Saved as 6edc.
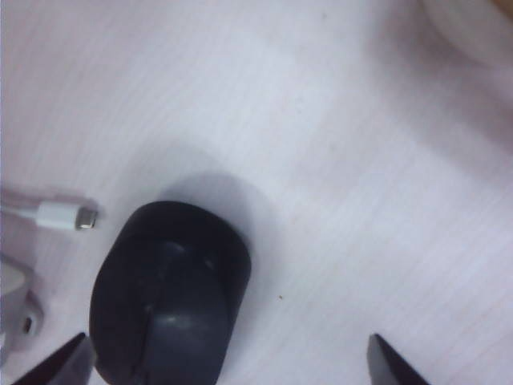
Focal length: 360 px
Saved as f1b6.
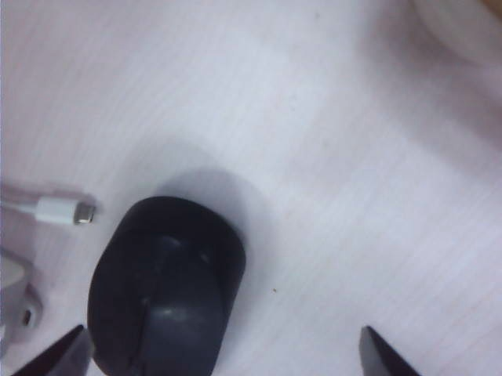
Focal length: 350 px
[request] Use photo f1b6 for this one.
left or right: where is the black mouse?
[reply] Left
